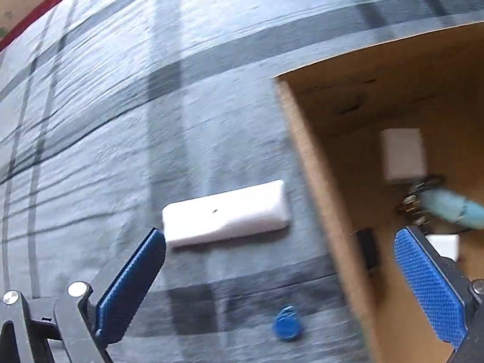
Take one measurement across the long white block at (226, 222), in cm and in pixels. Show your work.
Actual size ≈ 4.7 cm
Edge pixels: (220, 193), (231, 239)
Size in pixels = √((231 − 220)² + (239 − 193)²) = 47 px
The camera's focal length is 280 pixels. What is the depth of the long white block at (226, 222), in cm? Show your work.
Distance = focal length × actual size / size in pixels = 280 × 4.7 / 47 = 28.0 cm
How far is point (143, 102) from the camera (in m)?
0.353
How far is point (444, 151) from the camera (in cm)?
25.8
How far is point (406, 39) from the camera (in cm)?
19.0
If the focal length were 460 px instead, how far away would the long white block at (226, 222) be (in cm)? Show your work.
Distance = focal length × actual size / size in pixels = 460 × 4.7 / 47 = 46.0 cm
